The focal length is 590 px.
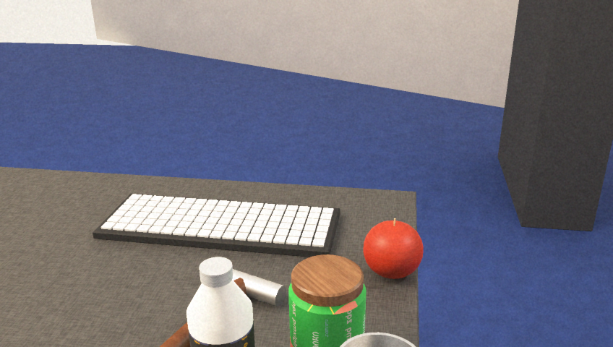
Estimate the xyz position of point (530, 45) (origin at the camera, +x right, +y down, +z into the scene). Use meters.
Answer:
(0.899, -0.513, 2.370)

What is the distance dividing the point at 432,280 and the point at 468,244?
0.29 meters

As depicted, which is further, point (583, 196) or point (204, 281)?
point (583, 196)

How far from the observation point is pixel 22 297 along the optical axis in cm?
76.1

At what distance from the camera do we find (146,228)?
88.3 cm

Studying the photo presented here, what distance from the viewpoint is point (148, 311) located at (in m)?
0.73

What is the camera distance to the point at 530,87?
231.4cm

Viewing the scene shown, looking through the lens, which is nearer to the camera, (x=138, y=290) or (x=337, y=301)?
(x=337, y=301)

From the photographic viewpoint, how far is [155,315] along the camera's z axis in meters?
0.72

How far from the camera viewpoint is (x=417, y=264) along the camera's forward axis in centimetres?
76.7

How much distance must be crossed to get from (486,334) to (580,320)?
31.1cm

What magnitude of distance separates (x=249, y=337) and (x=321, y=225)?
34.9cm

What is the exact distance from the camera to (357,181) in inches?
108.13

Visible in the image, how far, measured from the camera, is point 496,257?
2156 mm

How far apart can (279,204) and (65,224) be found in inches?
13.36

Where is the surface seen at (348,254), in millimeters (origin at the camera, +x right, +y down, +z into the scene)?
(60, 116, 843)

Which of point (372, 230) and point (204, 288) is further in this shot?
point (372, 230)
